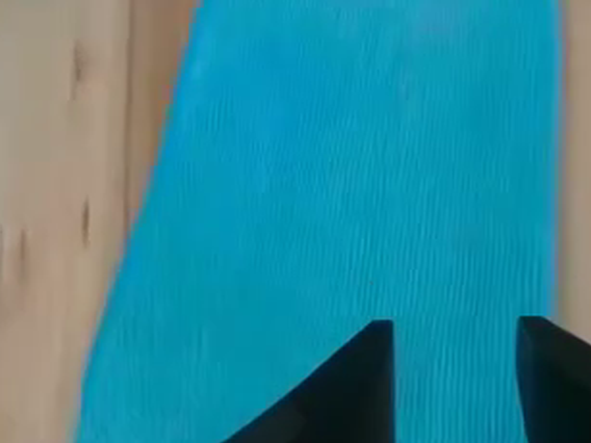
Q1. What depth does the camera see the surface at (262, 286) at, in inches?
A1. I'd estimate 8.4 in.

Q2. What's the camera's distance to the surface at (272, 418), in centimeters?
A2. Its depth is about 6.9 cm.

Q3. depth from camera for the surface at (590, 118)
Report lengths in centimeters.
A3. The depth is 19.7 cm.

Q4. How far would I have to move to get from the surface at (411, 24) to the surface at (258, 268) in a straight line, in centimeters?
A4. Looks like 11.0 cm.

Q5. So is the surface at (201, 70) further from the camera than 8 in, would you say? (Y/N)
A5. Y

